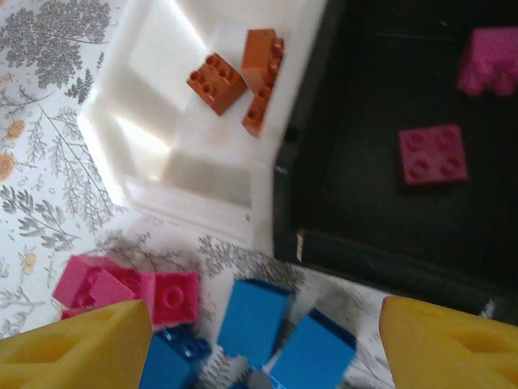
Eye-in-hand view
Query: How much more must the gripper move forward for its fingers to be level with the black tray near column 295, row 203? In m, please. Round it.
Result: 0.07 m
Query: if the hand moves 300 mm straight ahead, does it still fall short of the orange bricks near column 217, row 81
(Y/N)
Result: N
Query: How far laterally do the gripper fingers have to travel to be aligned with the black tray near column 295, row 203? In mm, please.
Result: right: 16 mm
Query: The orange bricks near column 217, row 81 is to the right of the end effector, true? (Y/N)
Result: N
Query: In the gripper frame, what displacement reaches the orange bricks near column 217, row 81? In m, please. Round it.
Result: left: 0.03 m, up: 0.05 m and forward: 0.17 m
